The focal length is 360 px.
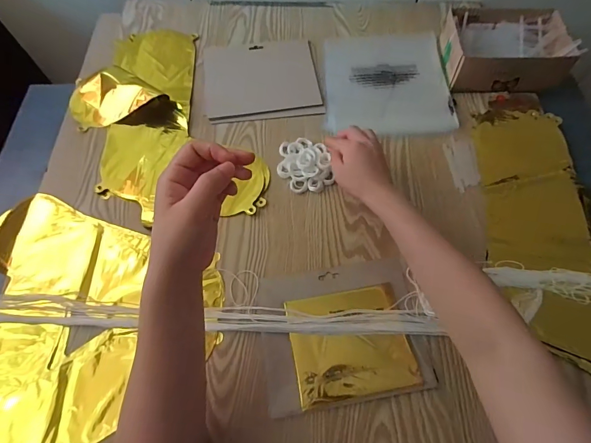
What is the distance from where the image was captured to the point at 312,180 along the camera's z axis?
0.533 m

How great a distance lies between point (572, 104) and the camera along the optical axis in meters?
0.627

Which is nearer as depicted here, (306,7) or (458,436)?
(458,436)

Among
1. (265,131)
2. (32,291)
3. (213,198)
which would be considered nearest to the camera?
(213,198)

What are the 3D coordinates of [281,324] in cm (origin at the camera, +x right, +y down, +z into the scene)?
(-1.7, 12.9, 44.6)

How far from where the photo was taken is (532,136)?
1.872 feet

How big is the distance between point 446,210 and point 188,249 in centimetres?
38.3

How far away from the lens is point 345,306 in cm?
45.3

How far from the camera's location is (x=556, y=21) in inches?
23.52

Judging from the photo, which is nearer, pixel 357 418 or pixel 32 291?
pixel 357 418

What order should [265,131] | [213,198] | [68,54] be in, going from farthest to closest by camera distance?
[68,54] → [265,131] → [213,198]

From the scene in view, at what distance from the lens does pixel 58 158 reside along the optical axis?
57.4 cm

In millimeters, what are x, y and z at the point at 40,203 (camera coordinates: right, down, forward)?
(-377, -27, 541)

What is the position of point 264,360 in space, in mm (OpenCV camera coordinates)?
(-37, 168, 433)

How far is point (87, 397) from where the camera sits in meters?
0.423

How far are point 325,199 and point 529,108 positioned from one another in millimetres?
388

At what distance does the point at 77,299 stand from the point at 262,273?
0.799ft

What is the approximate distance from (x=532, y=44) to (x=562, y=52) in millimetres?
51

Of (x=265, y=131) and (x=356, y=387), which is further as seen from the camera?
(x=265, y=131)

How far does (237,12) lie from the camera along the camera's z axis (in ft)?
2.377

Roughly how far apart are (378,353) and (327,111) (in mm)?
387

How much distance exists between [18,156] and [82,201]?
0.591 ft

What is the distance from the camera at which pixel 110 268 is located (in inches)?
19.52
